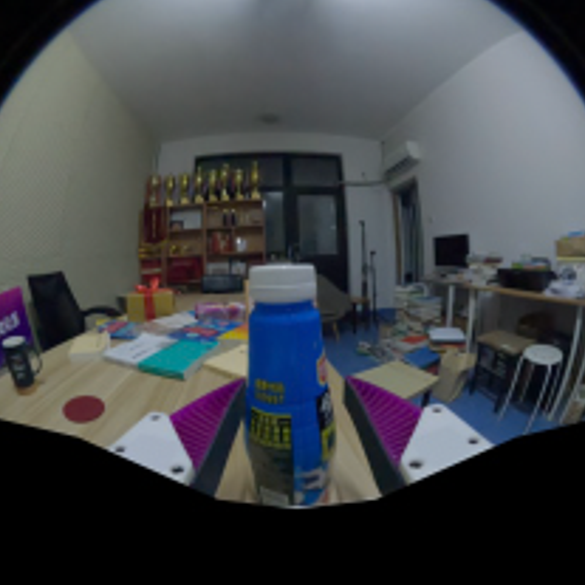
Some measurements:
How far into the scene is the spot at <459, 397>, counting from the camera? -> 136.7cm
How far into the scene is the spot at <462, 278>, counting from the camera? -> 188.4cm
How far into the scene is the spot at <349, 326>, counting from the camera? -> 361.7cm
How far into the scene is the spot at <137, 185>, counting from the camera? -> 266.9cm
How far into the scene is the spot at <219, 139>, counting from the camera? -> 323.1cm
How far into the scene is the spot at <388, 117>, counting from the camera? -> 268.3cm
